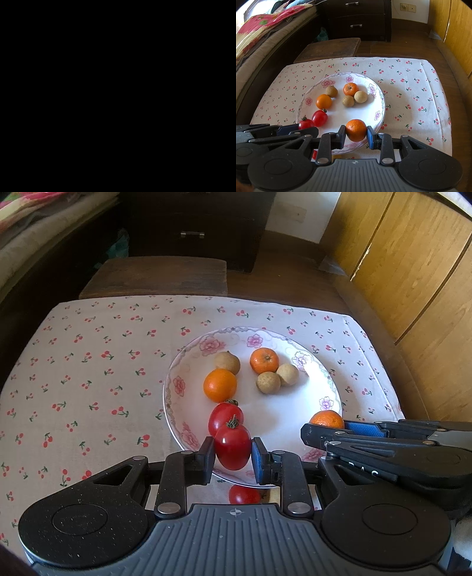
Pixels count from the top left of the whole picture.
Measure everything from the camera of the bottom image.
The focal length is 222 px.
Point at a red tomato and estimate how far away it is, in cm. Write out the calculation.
Position in the image: (222, 415)
Edges: (208, 424), (241, 409)
Apparent size = √((241 − 208)² + (424 − 409)²) = 36 px
Actual size ≈ 3.3 cm
Distance from the camera = focal length × actual size / apparent size = 222 × 3.3 / 36 = 20.3 cm
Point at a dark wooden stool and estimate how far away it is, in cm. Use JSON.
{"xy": [159, 272], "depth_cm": 36.7}
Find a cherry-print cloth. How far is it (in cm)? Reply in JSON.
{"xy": [88, 375], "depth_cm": 22.6}
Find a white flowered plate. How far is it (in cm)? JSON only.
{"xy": [330, 381], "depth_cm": 24.2}
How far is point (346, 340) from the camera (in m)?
0.34
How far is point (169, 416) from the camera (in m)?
0.19
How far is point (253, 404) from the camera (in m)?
0.24
